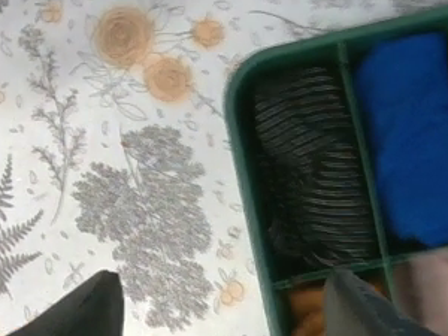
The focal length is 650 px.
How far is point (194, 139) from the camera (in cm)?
41.6
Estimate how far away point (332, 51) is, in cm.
33.5
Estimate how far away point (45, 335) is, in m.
0.102
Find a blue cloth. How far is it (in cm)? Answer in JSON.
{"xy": [406, 87], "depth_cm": 33.3}
